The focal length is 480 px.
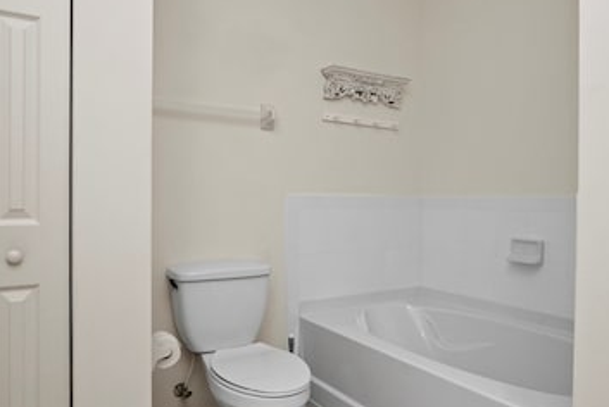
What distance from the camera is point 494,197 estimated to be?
93.3 inches

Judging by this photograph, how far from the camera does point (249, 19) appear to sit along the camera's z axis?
229 cm

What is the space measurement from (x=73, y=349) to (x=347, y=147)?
5.34 ft

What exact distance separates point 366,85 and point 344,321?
1239 mm

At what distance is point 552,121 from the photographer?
213 cm

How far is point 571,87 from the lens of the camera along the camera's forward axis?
6.71 ft

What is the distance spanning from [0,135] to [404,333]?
200 cm

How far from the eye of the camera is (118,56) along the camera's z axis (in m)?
1.42

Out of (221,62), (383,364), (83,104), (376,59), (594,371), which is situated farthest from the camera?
(376,59)

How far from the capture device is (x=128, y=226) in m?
1.45

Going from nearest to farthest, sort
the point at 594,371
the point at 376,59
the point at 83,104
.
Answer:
1. the point at 594,371
2. the point at 83,104
3. the point at 376,59

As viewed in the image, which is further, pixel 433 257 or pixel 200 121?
pixel 433 257

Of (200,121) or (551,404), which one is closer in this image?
(551,404)

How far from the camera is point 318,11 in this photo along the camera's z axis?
2.47 metres

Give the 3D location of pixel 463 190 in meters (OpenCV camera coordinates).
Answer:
(0.85, -0.07, 2.54)

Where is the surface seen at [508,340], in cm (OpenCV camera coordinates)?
(93, 63, 217)

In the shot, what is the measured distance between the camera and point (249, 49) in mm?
2285

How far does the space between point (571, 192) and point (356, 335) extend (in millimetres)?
1116

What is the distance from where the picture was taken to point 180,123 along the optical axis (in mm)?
2109

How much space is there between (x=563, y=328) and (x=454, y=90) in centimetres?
131

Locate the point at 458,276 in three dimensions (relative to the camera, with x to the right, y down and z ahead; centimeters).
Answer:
(82, 39, 254)

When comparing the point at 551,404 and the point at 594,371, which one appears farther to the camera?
the point at 551,404

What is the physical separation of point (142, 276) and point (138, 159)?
35cm
